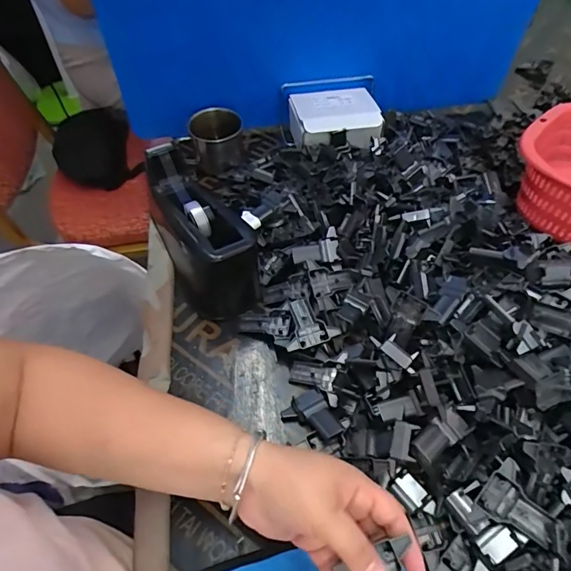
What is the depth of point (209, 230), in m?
0.478
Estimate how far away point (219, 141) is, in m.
0.621
